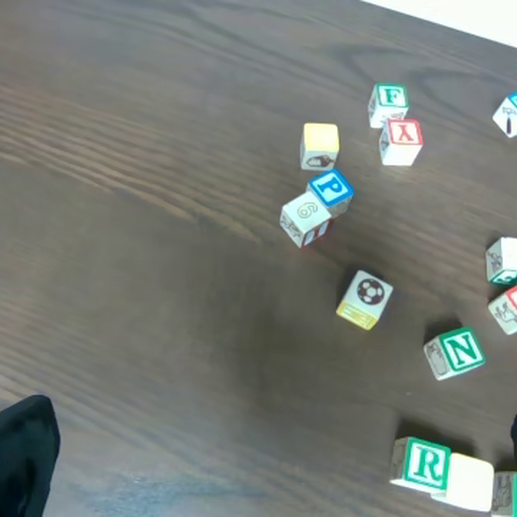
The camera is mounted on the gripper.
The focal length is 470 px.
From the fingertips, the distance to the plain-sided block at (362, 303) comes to 0.264 m.
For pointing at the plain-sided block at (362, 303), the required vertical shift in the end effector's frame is down.
